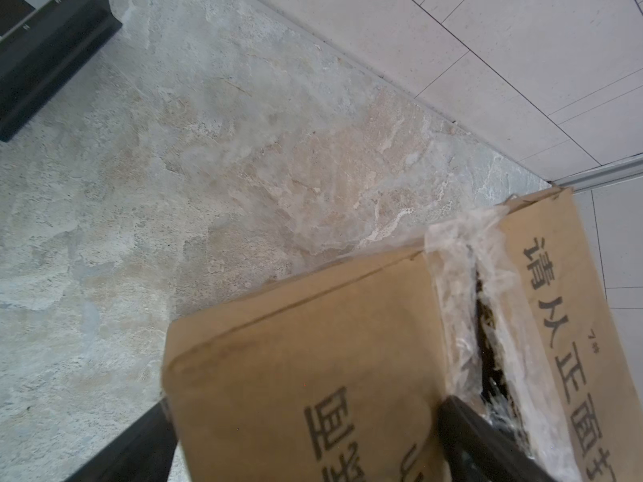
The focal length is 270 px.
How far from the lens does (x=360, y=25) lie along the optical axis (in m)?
0.35

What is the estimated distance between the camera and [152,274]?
199 millimetres

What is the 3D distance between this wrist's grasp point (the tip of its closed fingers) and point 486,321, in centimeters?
7.4

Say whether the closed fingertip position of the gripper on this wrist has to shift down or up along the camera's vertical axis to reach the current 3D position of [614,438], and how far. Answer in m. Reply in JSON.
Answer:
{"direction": "down", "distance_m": 0.032}

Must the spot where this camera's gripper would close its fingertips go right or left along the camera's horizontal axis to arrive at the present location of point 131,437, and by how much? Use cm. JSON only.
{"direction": "left", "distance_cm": 4.6}

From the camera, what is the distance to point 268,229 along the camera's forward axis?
256mm

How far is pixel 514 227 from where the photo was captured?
12.1cm

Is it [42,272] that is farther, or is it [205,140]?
[205,140]

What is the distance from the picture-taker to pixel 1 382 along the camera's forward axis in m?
0.15

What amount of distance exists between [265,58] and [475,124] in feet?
1.29

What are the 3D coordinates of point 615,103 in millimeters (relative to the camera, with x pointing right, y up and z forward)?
(449, 195, 451)

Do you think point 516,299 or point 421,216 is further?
point 421,216

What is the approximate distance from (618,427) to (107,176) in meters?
0.34

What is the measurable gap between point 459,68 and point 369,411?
464mm

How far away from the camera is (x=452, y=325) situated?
9.6cm

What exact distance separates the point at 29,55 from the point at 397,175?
0.34 metres

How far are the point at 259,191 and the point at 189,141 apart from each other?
70 millimetres

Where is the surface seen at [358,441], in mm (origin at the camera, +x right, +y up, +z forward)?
(10, -50, 70)

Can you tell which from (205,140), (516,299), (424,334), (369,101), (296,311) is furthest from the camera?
(369,101)

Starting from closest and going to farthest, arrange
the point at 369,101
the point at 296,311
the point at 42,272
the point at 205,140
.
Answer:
the point at 296,311
the point at 42,272
the point at 205,140
the point at 369,101

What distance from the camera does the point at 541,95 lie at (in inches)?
17.50

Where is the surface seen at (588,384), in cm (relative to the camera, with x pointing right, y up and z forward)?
(12.4, -6.2, 12.8)

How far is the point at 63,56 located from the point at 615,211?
883mm

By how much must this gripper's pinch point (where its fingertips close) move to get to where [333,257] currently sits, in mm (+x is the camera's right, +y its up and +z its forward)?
(18, 38, 200)

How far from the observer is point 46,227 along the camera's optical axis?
17.2 cm

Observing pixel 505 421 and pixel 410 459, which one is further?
pixel 505 421

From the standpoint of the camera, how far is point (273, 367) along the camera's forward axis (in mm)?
62
